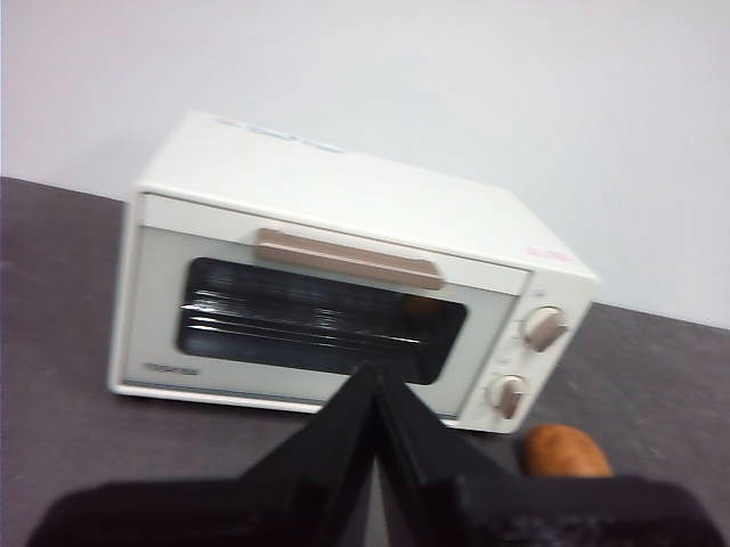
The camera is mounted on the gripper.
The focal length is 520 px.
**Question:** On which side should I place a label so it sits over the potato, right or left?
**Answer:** right

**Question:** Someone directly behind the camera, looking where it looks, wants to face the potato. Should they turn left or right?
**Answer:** right

